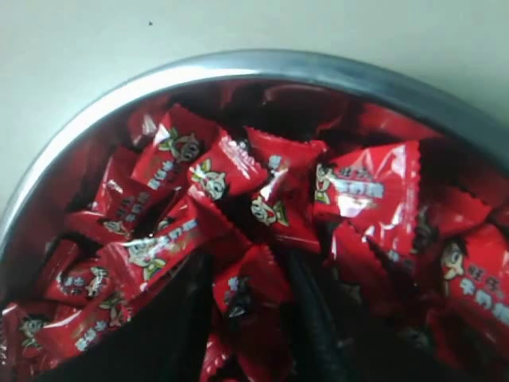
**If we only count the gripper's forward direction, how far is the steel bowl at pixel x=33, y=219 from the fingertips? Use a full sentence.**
The forward distance from the fingertips along the gripper's axis to the steel bowl at pixel x=33, y=219 is 1.7 in.

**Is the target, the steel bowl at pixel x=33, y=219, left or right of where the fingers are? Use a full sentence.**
The lateral correction needed for the steel bowl at pixel x=33, y=219 is to the left.

